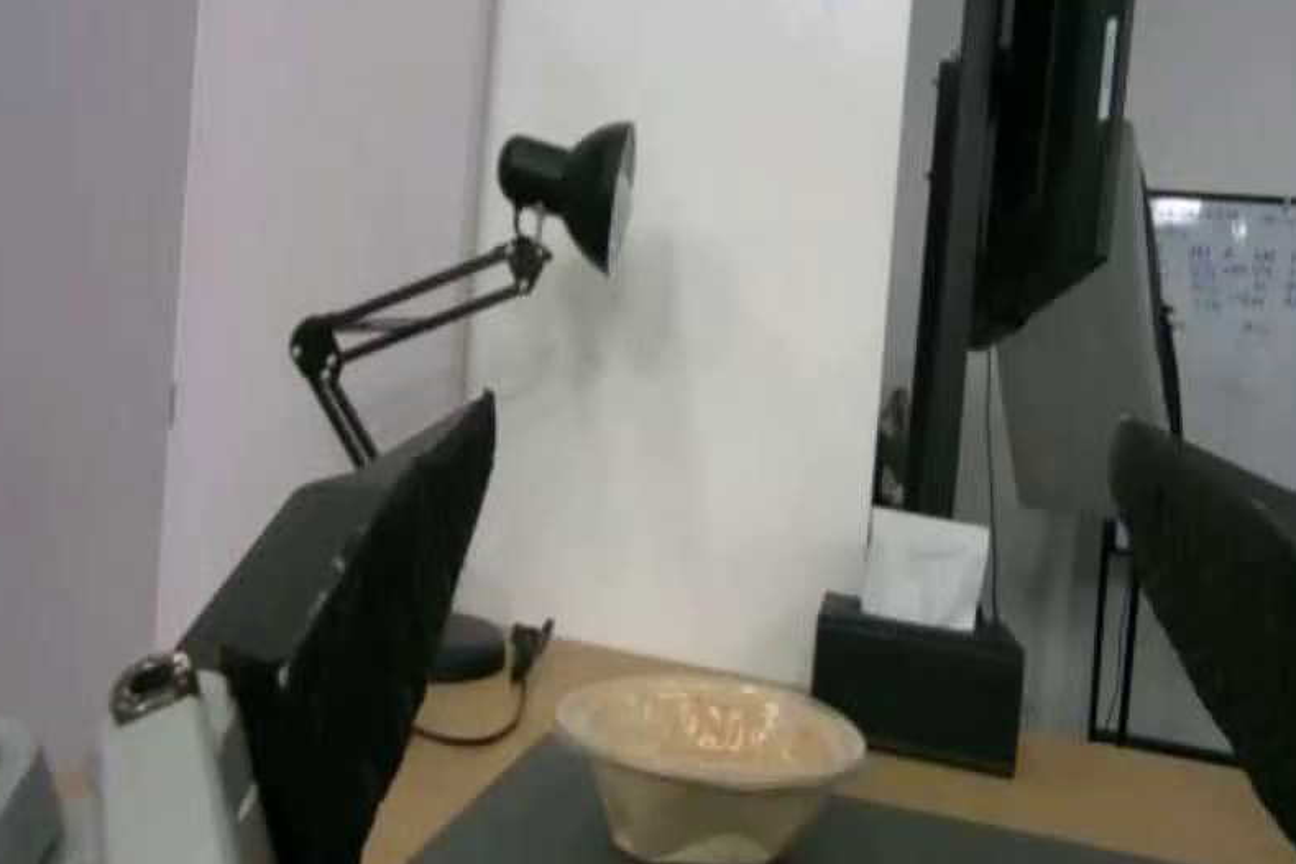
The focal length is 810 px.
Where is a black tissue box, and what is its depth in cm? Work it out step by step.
Position in the image: (928, 692)
Endpoints: (814, 664), (1021, 703)
Span in pixels = √((1021 − 814)² + (703 − 664)²) = 211 px
Real span ≈ 19.5 cm
Distance from the camera = focal length × real span / span in pixels = 810 × 19.5 / 211 = 74.9 cm
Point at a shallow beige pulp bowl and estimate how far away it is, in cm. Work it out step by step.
Position in the image: (731, 777)
Endpoints: (595, 772), (846, 772)
Span in pixels = 846 − 595 = 251 px
Real span ≈ 16.0 cm
Distance from the camera = focal length × real span / span in pixels = 810 × 16.0 / 251 = 51.6 cm
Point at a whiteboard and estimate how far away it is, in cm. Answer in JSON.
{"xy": [1250, 265], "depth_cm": 262.0}
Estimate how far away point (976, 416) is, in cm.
291.0
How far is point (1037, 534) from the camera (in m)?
2.951
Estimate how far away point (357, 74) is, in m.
1.015
